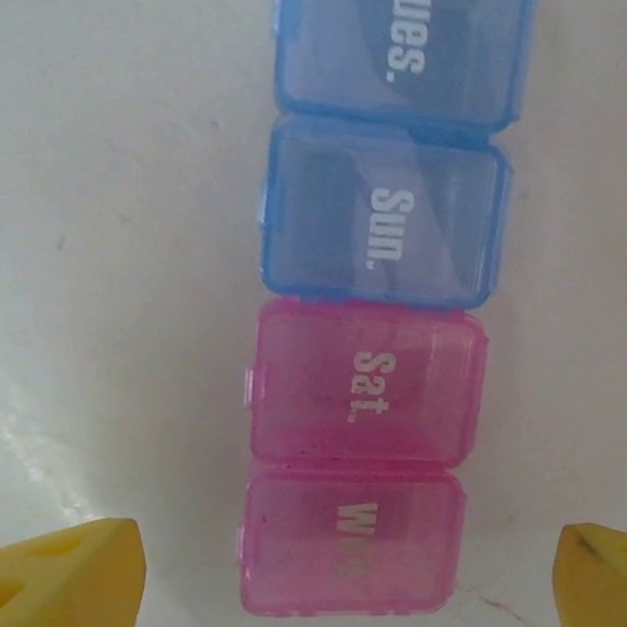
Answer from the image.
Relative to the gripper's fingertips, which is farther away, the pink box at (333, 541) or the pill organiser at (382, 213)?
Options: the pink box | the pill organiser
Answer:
the pill organiser
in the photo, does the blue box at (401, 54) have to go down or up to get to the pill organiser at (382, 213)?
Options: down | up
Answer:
down
